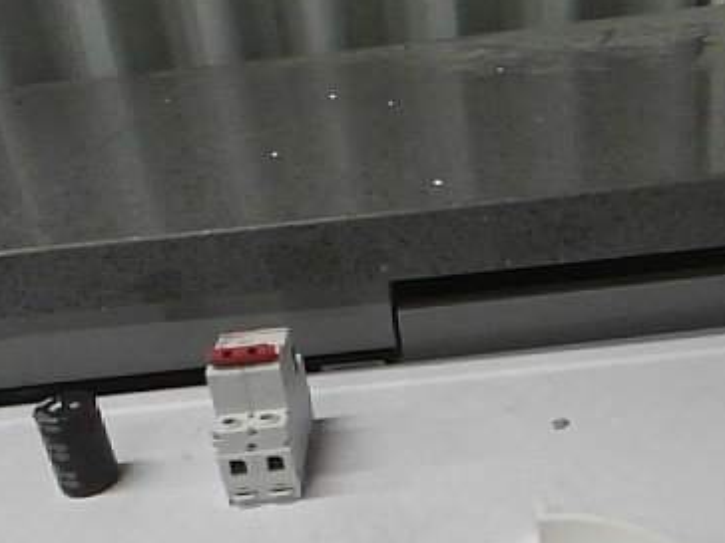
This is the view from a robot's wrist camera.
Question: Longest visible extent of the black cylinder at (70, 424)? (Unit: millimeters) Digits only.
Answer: 52

